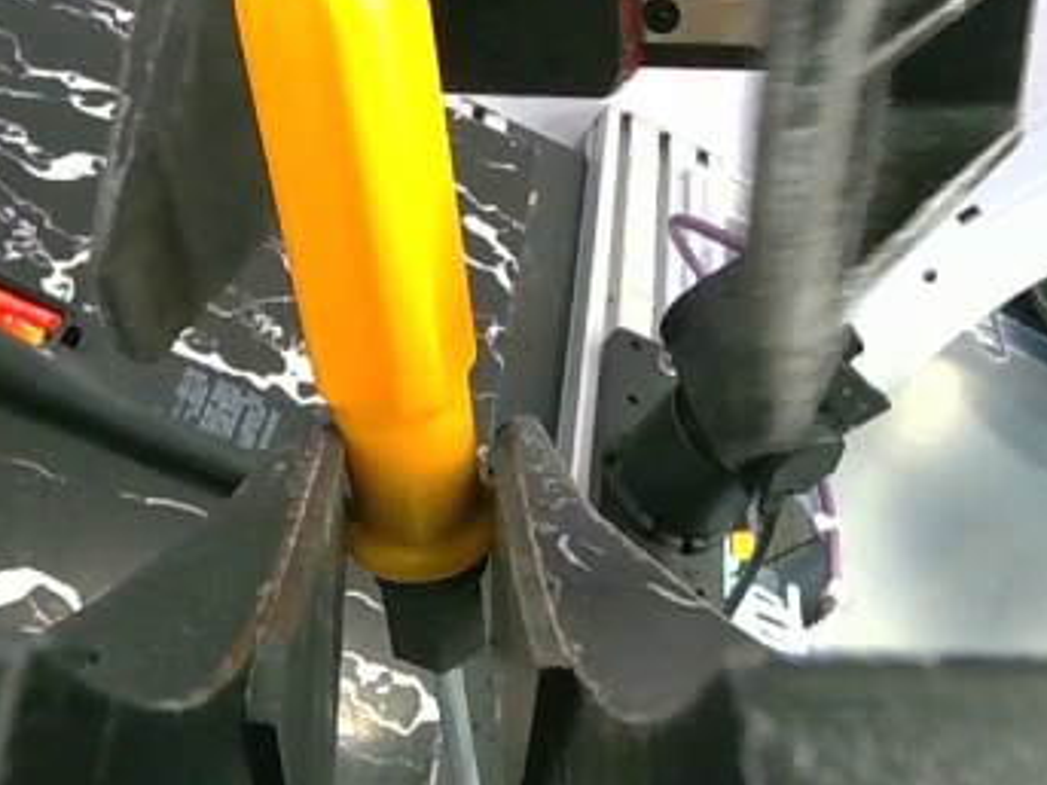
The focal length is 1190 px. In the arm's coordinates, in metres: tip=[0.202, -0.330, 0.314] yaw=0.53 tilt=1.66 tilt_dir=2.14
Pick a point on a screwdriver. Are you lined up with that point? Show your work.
Screwdriver: pixel (337, 19)
Where the gripper would land if it went straight down: (416, 443)
Error right in the image ≈ -0.029 m
Error up in the image ≈ -0.003 m
Image right, in the arm's axes = (cos(yaw), sin(yaw)) = (cos(0.53), sin(0.53)) = (0.863, 0.506)
Image up, in the arm's axes = (-sin(yaw), cos(yaw)) = (-0.506, 0.863)
Move = error right × image right + error up × image up = -0.029 × (0.863, 0.506) + (-0.003) × (-0.506, 0.863) = (-0.024, -0.017) m
New position = tip + move = (0.202, -0.330) + (-0.024, -0.017) = (0.178, -0.347) m
Distance to move = √((-0.024)² + (-0.017)²) = 0.029 m
Lined up (within 0.02 m)? 0.029 ≥ 0.02, so no
